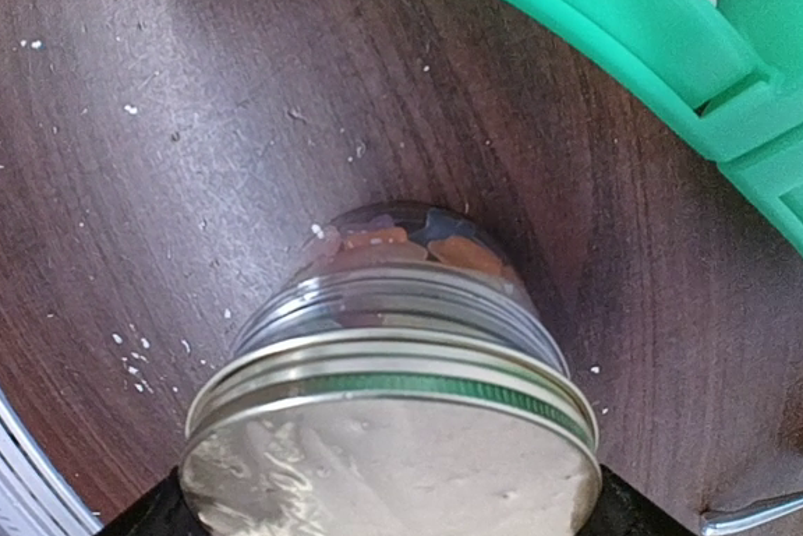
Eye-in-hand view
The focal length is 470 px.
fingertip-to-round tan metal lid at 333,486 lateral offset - 0.4 inches left.
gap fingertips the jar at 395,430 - 1.4 inches.
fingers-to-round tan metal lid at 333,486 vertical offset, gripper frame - 0.7 inches up.
